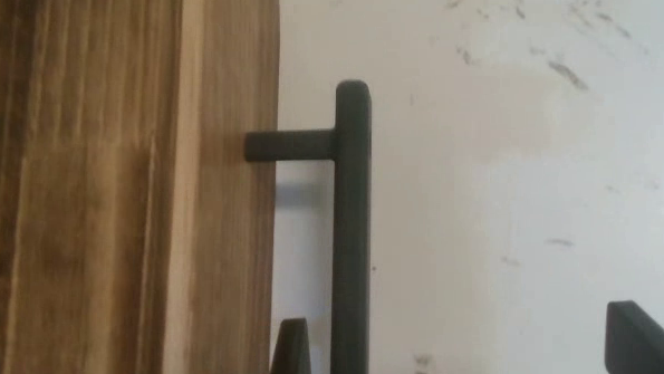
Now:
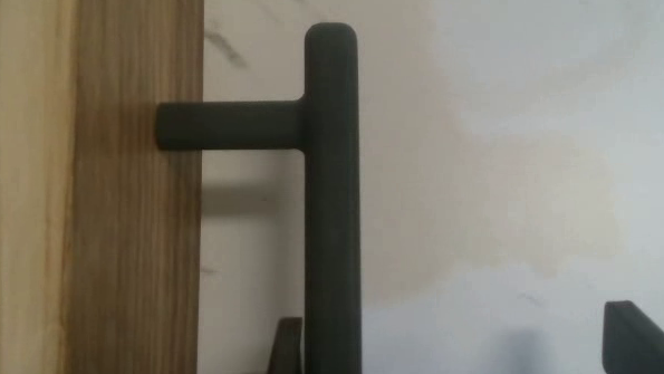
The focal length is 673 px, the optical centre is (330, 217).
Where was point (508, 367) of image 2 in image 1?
out of view
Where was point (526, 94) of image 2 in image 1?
out of view
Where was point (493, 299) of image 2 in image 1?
out of view
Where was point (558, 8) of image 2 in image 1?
out of view
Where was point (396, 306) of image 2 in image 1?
out of view
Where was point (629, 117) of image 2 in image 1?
out of view
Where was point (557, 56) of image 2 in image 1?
out of view
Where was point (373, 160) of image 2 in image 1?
out of view
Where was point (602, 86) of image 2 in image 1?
out of view
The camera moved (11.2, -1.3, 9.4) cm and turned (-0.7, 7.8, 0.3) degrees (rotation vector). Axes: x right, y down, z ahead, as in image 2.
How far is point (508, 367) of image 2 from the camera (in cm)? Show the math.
Same point in image 1: out of view, so can't triangulate
Depth ~ 23.5 cm
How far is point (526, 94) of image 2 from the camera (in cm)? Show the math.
Same point in image 1: out of view, so can't triangulate
Depth ~ 24.8 cm
